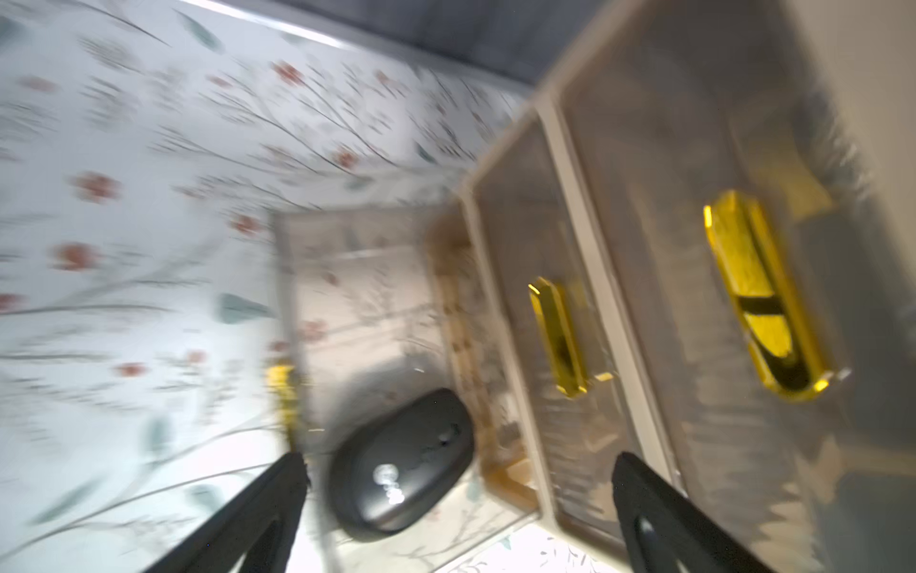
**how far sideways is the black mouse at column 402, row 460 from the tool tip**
Around 3.4 cm left.

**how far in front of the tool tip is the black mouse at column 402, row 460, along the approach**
Roughly 6.7 cm.

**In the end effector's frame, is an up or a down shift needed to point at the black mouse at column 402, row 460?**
Move down.

